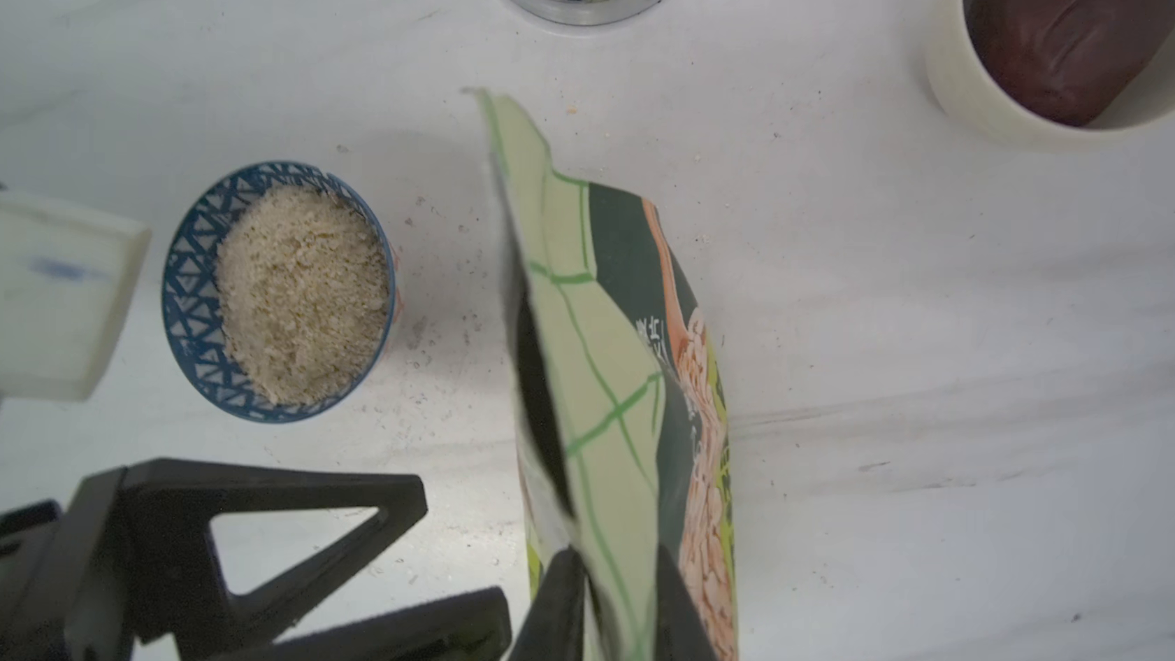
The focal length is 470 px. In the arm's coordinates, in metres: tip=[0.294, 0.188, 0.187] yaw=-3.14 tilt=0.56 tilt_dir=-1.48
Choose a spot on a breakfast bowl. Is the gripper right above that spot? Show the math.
Breakfast bowl: at (191, 291)
Going straight down, the gripper lands at: (616, 572)
Gap right in the image: about -0.217 m
Gap up in the image: about 0.067 m
Image right, in the arm's axes = (cos(yaw), sin(yaw)) = (cos(-3.14), sin(-3.14)) = (-1.000, -0.002)
Image up, in the arm's axes = (-sin(yaw), cos(yaw)) = (0.002, -1.000)
Move = gap right * image right + gap up * image up = -0.217 * (-1.000, -0.002) + 0.067 * (0.002, -1.000) = (0.217, -0.067) m
Target = tip + move = (0.294, 0.188) + (0.217, -0.067) = (0.511, 0.121) m
Length of the move = sqrt(0.217^2 + (-0.067)^2) = 0.227 m
Lined up (within 0.02 m)? 0.227 >= 0.02, so no
